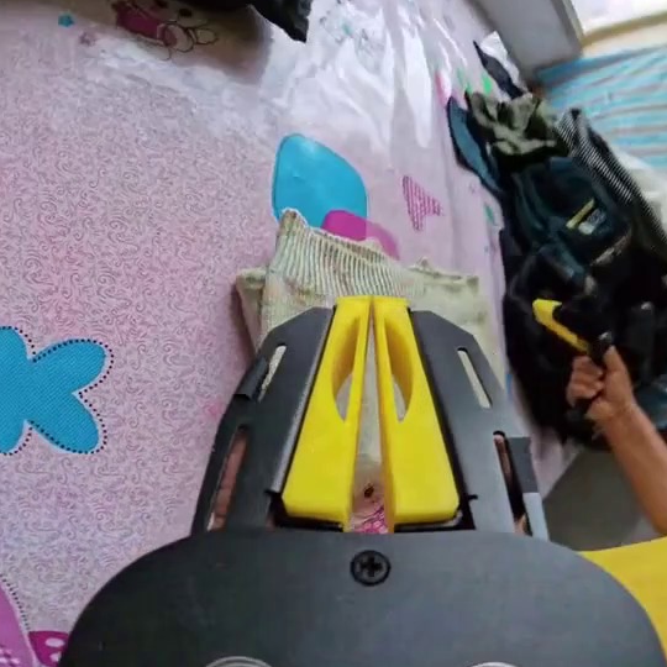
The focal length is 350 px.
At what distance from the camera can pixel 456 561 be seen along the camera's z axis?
49 millimetres

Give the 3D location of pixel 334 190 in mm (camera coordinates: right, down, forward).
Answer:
(-1, -170, 392)

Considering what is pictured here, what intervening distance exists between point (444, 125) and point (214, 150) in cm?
58.0

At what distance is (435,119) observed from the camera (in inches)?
24.60

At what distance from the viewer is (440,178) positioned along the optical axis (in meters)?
0.593

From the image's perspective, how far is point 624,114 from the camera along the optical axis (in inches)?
52.18

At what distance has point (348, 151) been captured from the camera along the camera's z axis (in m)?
0.421

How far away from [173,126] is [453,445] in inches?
12.84

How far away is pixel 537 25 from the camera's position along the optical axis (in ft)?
4.640

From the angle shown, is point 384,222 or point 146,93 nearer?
point 146,93

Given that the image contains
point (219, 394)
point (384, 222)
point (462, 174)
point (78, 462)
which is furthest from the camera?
point (462, 174)

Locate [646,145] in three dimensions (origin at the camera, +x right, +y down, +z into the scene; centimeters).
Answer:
(173.8, -101.9, 124.1)

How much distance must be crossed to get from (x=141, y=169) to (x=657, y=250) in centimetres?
121.9

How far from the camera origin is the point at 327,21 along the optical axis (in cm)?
41.9

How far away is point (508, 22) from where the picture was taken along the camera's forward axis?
1466 mm

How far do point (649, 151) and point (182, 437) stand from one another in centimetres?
234.8

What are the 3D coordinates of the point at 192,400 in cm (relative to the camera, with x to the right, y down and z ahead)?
(-11.3, 5.4, 26.4)

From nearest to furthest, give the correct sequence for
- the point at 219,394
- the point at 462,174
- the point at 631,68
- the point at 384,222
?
the point at 219,394, the point at 384,222, the point at 462,174, the point at 631,68

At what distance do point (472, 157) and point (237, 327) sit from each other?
70.6 centimetres

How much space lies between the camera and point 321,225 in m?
0.373

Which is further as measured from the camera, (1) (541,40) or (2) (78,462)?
(1) (541,40)

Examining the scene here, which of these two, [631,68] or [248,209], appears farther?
[631,68]
